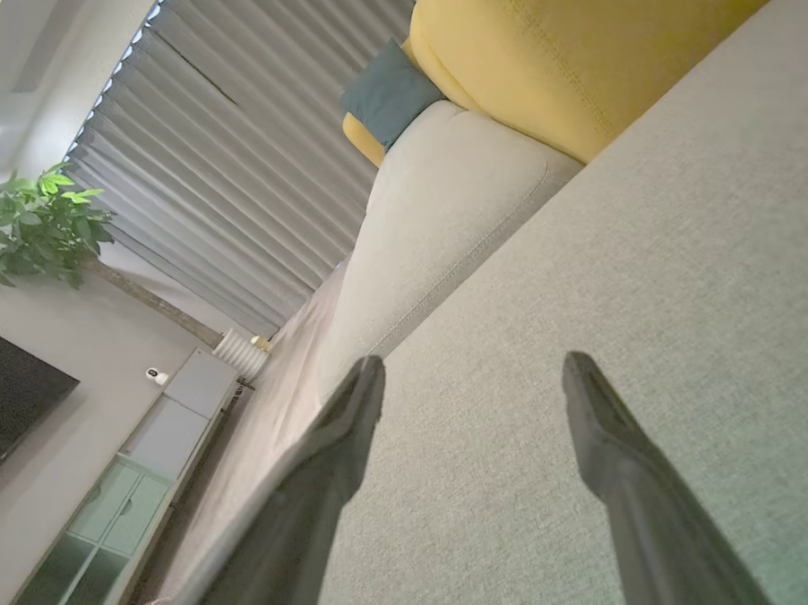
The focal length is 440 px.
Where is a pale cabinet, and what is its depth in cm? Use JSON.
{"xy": [163, 441], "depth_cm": 239.7}
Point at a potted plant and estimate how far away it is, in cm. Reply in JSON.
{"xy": [47, 225], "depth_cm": 267.3}
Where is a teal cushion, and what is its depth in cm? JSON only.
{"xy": [391, 96], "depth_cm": 245.8}
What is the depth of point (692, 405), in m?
0.17
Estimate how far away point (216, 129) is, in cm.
329.6
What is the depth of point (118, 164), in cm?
333.9
